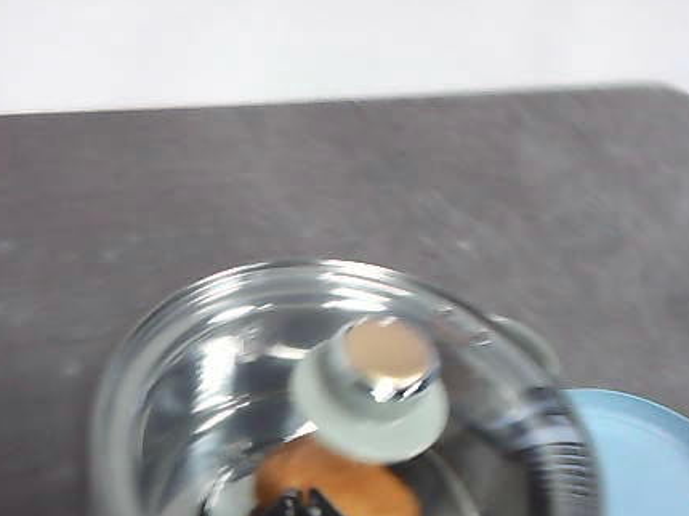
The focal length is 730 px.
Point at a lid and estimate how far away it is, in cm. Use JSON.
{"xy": [202, 393], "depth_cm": 40.6}
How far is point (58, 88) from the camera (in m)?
0.733
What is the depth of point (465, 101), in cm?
93.0
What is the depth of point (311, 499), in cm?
13.1
